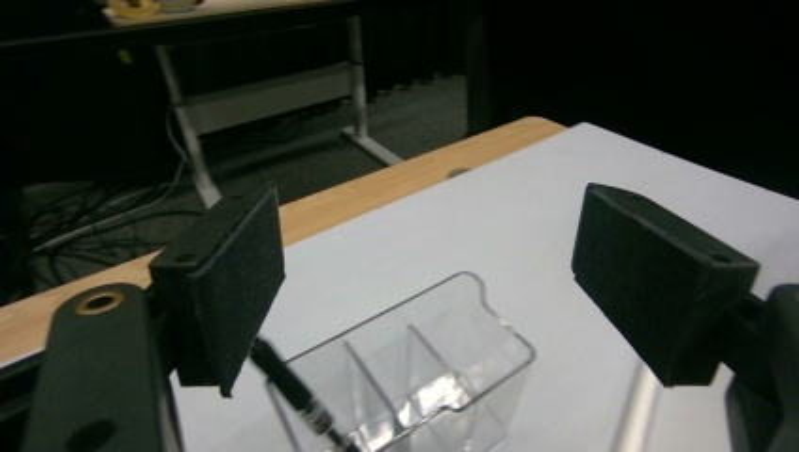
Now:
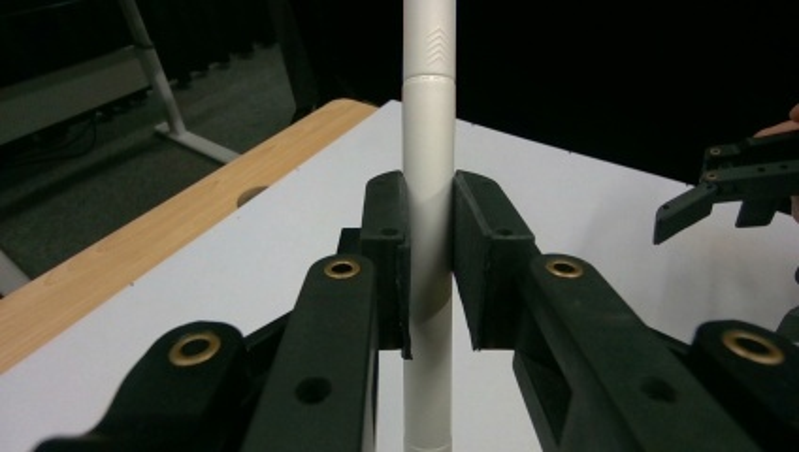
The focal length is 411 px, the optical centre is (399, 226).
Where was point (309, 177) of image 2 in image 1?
[509, 167]
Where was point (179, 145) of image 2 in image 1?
[359, 147]
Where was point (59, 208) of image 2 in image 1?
[264, 178]
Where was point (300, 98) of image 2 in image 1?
[473, 122]
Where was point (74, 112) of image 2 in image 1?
[294, 107]
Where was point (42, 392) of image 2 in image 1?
[326, 256]
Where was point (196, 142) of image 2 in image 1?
[373, 146]
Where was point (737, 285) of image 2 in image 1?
out of view
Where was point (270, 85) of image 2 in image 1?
[442, 110]
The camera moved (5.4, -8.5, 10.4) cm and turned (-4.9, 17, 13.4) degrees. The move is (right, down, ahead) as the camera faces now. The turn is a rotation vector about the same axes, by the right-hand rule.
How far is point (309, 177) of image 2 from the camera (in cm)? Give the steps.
In image 1: (509, 167)
Lens distortion: small
With the camera's turn undone = (509, 167) rotated by (4.9, -17, -13.4) degrees = (366, 123)
Disparity in x = 366 - 309 = 57 px
Pixels from centre = 366 - 399 = -33 px
Depth = (focal length * move right - pixels from centre * move ahead) / disparity = (411 * 5.4 - (-33) * 10.4) / 57 = (2219.4 - (-343.2)) / 57 = 2562.6 / 57 = 45.0 cm
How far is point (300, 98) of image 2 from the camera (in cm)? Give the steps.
In image 1: (473, 122)
Lens distortion: small
With the camera's turn undone = (473, 122) rotated by (4.9, -17, -13.4) degrees = (320, 83)
Disparity in x = 320 - 300 = 20 px
Pixels from centre = 320 - 399 = -79 px
Depth = (focal length * move right - pixels from centre * move ahead) / disparity = (411 * 5.4 - (-79) * 10.4) / 20 = (2219.4 - (-821.6)) / 20 = 3041 / 20 = 152.1 cm
